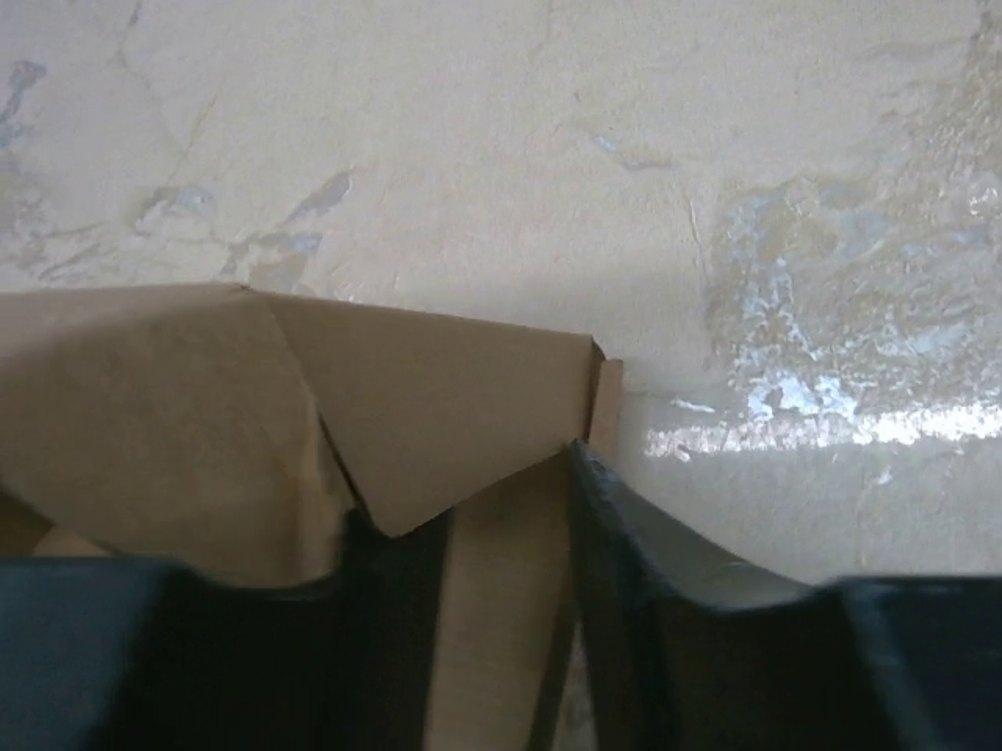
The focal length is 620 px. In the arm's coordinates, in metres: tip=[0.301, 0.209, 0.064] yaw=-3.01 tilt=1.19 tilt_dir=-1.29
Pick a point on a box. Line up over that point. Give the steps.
Box: pixel (204, 426)
Spot straight below the gripper: (507, 459)
Gap right in the image ≈ -0.018 m
Gap up in the image ≈ -0.006 m (measured in the arm's xy plane; from this camera angle, the point appears above the landing spot)
Image right, in the arm's axes = (cos(yaw), sin(yaw)) = (cos(-3.01), sin(-3.01)) = (-0.991, -0.131)
Image up, in the arm's axes = (-sin(yaw), cos(yaw)) = (0.131, -0.991)
Move = gap right × image right + gap up × image up = -0.018 × (-0.991, -0.131) + (-0.006) × (0.131, -0.991) = (0.017, 0.008) m
New position = tip + move = (0.301, 0.209) + (0.017, 0.008) = (0.318, 0.217) m
Distance to move = √(0.017² + 0.008²) = 0.019 m
Already lined up (within 0.02 m)? 0.019 < 0.02, so yes
